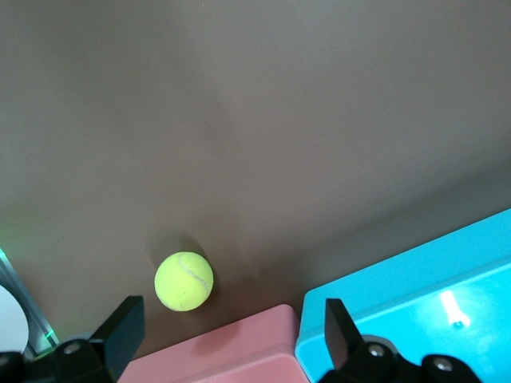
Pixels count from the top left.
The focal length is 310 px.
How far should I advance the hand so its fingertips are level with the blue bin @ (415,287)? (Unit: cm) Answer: Around 10.2cm forward.
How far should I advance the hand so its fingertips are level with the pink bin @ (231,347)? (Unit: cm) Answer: Around 15.8cm forward.
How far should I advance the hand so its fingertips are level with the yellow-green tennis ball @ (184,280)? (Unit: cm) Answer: Around 17.2cm forward.
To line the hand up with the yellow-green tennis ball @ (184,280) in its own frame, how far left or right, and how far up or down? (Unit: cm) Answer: Move the gripper 6.8cm to the left and 5.7cm down.
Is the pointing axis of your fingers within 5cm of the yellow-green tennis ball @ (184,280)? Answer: no
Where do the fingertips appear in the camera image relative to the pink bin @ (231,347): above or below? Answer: In the camera image, the fingertips are above the pink bin @ (231,347).
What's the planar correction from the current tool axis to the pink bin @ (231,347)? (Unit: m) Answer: The in-plane displacement from the gripper axis to the pink bin @ (231,347) amounts to 0.016m to the left and 0.129m down.
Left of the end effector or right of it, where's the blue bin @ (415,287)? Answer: Right, as far as I can tell.
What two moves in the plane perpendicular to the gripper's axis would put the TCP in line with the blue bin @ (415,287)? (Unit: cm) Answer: In the gripper's own frame, pointing the fingers straight at the blue bin @ (415,287) calls for a shift of 15.1cm to the right and 3.6cm down.
